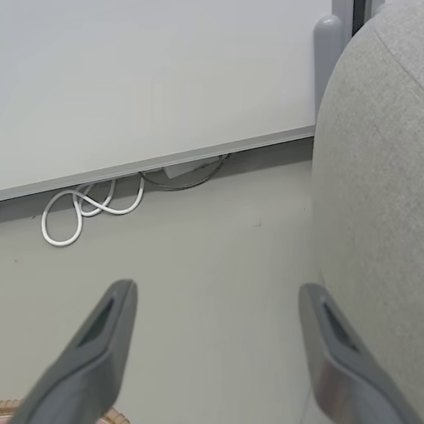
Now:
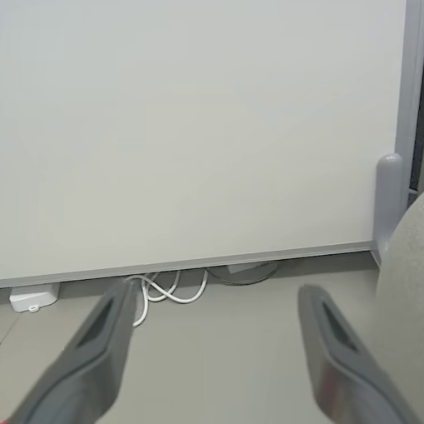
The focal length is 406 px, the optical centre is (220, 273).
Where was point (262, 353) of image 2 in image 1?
[206, 256]
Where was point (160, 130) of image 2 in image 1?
[55, 2]
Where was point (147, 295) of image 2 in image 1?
[81, 211]
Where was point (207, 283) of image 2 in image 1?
[144, 191]
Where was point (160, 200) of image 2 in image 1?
[72, 94]
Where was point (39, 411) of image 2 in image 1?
on the gripper
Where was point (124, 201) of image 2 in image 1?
[30, 99]
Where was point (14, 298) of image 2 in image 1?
out of view
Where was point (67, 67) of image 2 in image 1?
out of view
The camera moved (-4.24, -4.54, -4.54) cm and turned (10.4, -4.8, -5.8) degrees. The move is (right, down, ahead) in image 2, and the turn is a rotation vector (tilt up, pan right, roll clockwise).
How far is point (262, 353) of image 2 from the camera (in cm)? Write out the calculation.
Match in image 1: (206, 256)
Lens distortion: small
With the camera's turn undone = (206, 256) rotated by (-10.4, 4.8, 5.8) degrees = (238, 330)
Shift in x = 238 - 262 = -24 px
Pixels from centre = 238 - 220 = 18 px
Depth = (focal length * move right - pixels from centre * move ahead) / shift = (406 * (-4.24) - 18 * (-4.54)) / (-24) = (-1721.44 - (-81.72)) / (-24) = -1639.72 / (-24) = 68.3 cm
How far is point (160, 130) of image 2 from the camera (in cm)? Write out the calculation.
Match in image 1: (55, 2)
Lens distortion: too large to triangulate
Depth ≈ 63.6 cm
